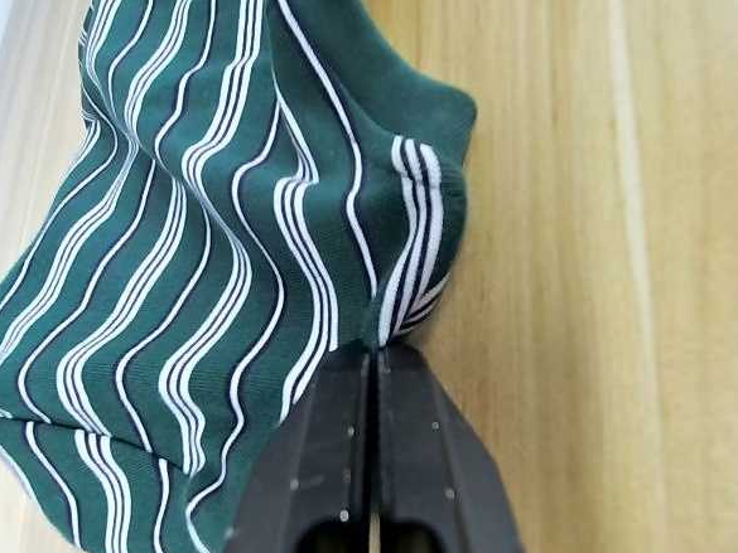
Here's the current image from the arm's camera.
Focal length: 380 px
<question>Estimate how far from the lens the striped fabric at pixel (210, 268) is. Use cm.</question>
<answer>12.0 centimeters</answer>
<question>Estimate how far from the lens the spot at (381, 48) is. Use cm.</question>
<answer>10.0 centimeters</answer>
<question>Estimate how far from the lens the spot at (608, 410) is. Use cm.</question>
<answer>7.1 centimeters</answer>
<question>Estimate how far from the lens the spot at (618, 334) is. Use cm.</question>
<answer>7.3 centimeters</answer>
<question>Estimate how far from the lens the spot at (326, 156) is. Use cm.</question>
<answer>10.0 centimeters</answer>
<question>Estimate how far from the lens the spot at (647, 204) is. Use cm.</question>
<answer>7.5 centimeters</answer>
